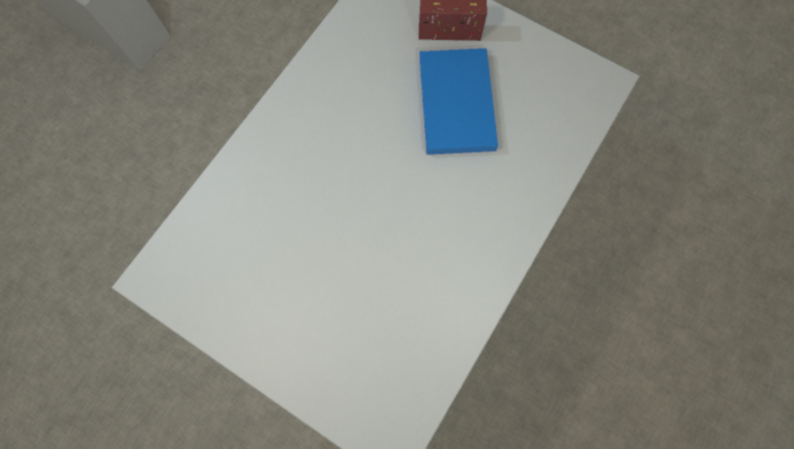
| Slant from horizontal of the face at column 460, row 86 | 0° |
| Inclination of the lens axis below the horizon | 74° |
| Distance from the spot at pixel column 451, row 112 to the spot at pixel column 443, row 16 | 187 mm |
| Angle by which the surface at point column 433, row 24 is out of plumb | 0° |
